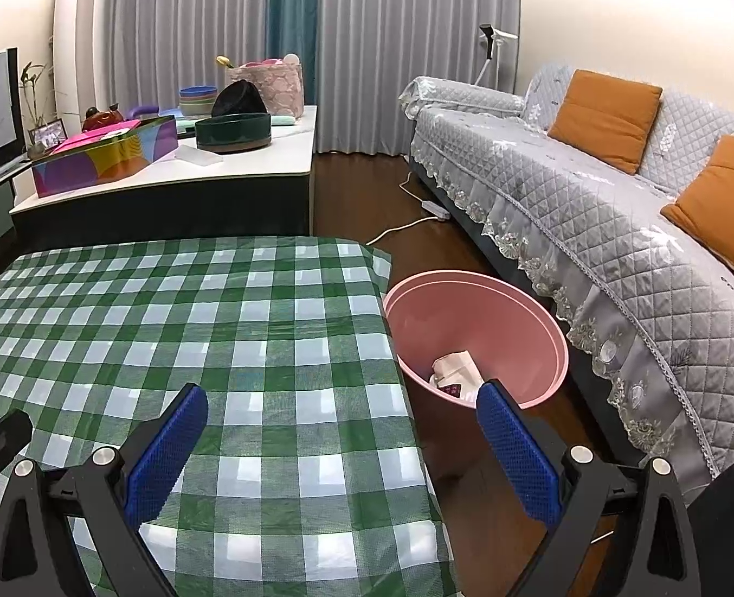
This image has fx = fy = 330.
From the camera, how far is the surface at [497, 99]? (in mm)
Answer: 1542
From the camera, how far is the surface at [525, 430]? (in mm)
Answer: 81
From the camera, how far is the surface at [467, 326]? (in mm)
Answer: 522
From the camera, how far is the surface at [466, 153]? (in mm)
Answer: 1039
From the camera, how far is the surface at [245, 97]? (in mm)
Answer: 684
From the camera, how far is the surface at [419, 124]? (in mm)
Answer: 1536
